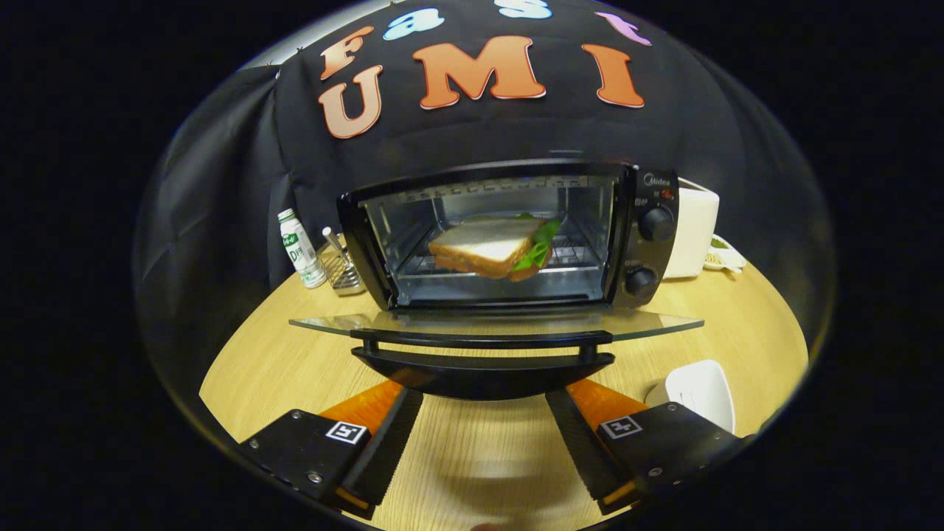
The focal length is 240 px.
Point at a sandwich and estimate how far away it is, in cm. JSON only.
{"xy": [496, 248], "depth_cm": 22.0}
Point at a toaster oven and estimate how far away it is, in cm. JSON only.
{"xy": [611, 200], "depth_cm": 18.4}
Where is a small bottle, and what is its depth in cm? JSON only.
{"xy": [296, 242], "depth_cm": 35.2}
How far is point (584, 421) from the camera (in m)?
0.078
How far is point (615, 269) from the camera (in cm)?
21.0
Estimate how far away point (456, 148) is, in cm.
56.2
